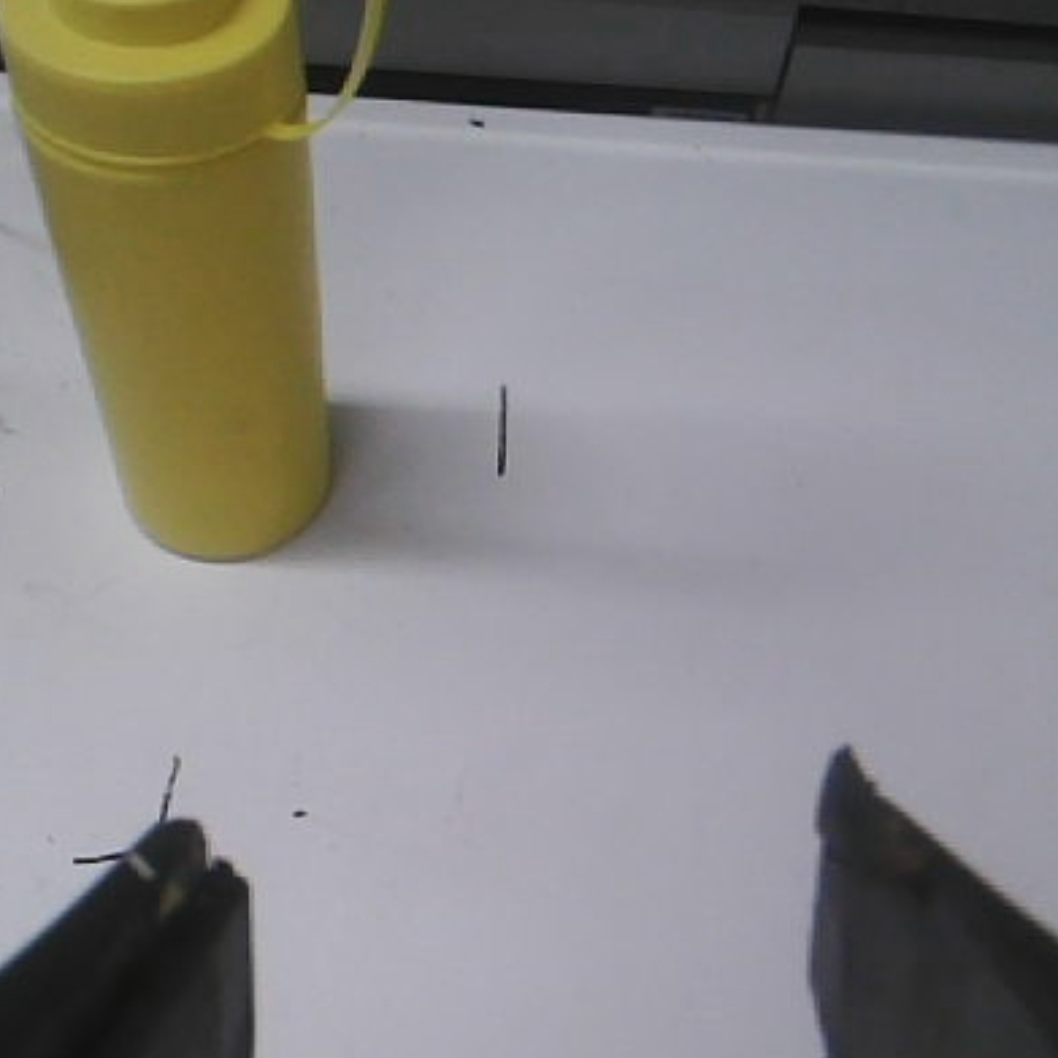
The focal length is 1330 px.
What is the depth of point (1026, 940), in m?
0.087
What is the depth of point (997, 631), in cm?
39.6
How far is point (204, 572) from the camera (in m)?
0.390
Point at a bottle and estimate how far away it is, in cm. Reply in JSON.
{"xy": [147, 33], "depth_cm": 26.2}
